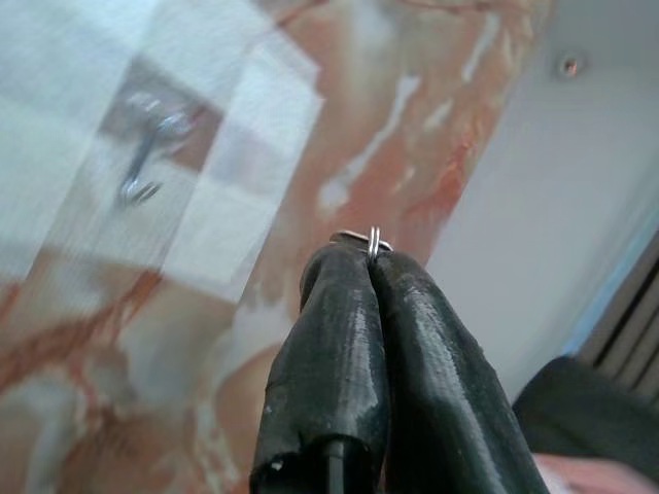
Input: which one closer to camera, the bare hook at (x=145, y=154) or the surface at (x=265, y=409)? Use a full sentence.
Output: Of the bare hook at (x=145, y=154) and the surface at (x=265, y=409), the shallower in depth is the surface at (x=265, y=409).
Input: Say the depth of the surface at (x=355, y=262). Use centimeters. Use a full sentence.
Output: From where the picture was taken, the surface at (x=355, y=262) is about 8.5 cm away.
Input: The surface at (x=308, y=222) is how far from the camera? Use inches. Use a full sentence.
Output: Measured from the camera, the surface at (x=308, y=222) is 6.5 in away.
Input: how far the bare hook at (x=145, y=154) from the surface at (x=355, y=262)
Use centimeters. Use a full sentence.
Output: The direct distance between the bare hook at (x=145, y=154) and the surface at (x=355, y=262) works out to 6.9 cm.
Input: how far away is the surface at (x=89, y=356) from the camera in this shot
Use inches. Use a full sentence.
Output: Looking through the camera, the surface at (x=89, y=356) is about 4.9 in away.
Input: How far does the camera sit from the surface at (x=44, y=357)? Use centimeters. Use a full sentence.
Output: The surface at (x=44, y=357) sits 11.6 cm from the camera.
